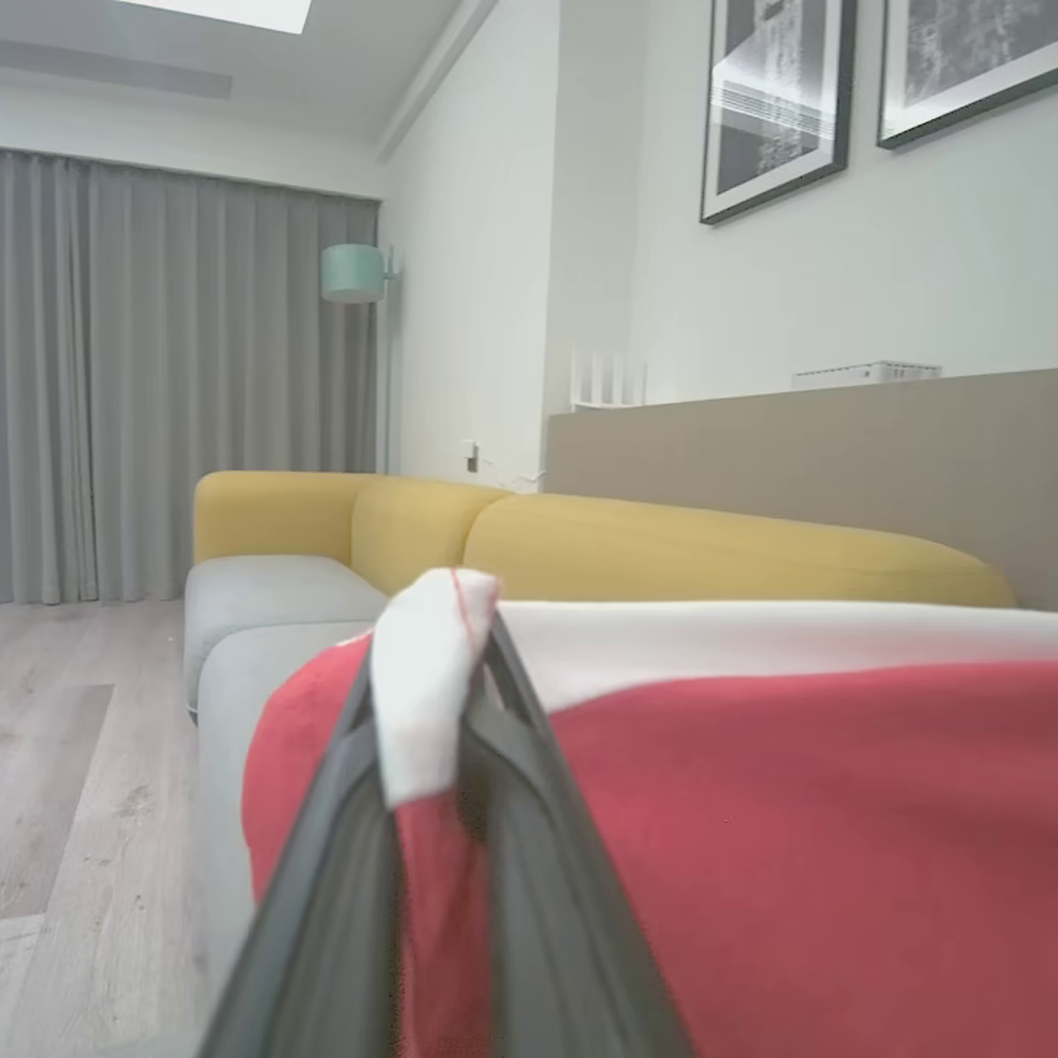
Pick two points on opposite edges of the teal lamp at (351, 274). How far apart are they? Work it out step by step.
Actual span ≈ 34.1 cm
Edges: (322, 274), (396, 274)
Apparent span = 396 - 322 = 74 px
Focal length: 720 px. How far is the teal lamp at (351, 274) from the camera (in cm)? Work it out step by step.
Depth = focal length × actual span / apparent span = 720 × 34.1 / 74 = 331.8 cm
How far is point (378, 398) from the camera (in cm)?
384.1
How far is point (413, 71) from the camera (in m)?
3.052
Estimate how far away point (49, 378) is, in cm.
334.8
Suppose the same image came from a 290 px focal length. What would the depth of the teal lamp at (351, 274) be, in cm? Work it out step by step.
Depth = focal length × actual span / apparent span = 290 × 34.1 / 74 = 133.6 cm
